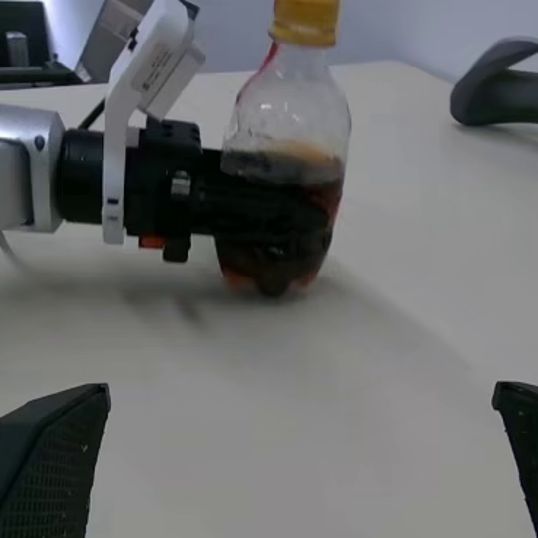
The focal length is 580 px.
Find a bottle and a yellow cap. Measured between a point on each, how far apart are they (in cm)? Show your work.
Bottle: pixel (286, 139), depth ~ 29.2 cm
Yellow cap: pixel (305, 19), depth ~ 27.2 cm
Gap in the image plane ~ 5.1 cm
Depth gap = 29.2 - 27.2 = 2.0 cm
Total distance = sqrt(gap in the image plane**2 + depth gap**2) = sqrt(5.1**2 + 2.0**2) = 5.5 cm
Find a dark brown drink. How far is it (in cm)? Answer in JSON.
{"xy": [273, 267], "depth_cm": 32.5}
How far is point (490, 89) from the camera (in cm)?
58.3
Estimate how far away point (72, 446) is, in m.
0.084
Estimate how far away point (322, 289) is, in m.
0.363
